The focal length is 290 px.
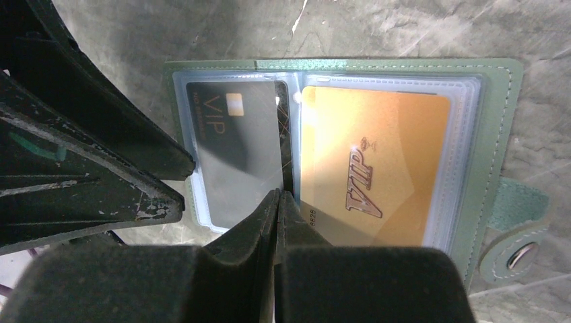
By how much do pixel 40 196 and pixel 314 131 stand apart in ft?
0.362

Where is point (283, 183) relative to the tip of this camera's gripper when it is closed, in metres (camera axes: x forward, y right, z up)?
(-0.003, 0.002, 0.007)

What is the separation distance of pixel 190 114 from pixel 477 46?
13.2 centimetres

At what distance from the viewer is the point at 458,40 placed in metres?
0.100

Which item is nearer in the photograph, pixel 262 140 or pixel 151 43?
pixel 262 140

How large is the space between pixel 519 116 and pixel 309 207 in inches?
3.44

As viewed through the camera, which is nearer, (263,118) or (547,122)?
(547,122)

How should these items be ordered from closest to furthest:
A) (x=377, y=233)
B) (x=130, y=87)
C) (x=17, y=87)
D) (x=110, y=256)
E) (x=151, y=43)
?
1. (x=110, y=256)
2. (x=17, y=87)
3. (x=377, y=233)
4. (x=151, y=43)
5. (x=130, y=87)

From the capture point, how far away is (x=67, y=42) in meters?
0.131

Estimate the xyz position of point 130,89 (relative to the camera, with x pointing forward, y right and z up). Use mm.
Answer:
(189, -105, 46)

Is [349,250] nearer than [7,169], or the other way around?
[349,250]

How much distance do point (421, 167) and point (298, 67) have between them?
66mm

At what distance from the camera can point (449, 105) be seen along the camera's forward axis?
10.3 centimetres

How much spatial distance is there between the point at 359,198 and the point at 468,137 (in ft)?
0.153

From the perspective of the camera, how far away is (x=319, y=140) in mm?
125

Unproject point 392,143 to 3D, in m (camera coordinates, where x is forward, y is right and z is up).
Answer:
(0.112, 0.039, 0.006)

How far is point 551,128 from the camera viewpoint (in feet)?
0.315

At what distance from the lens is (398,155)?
113 mm

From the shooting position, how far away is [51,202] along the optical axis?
113 millimetres

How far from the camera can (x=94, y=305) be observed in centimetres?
2.9

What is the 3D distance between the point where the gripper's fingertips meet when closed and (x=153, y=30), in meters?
0.117

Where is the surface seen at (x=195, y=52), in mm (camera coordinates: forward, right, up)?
(154, -50, 57)

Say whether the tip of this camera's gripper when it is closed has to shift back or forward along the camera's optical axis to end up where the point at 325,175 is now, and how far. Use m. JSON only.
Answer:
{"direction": "back", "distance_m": 0.021}

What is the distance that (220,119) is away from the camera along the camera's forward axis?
15.0 centimetres

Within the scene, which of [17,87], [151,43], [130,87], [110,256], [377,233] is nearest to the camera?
[110,256]

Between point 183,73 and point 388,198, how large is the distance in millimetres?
121

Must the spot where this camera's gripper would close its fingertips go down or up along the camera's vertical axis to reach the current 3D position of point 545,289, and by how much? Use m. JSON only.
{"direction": "down", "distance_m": 0.032}
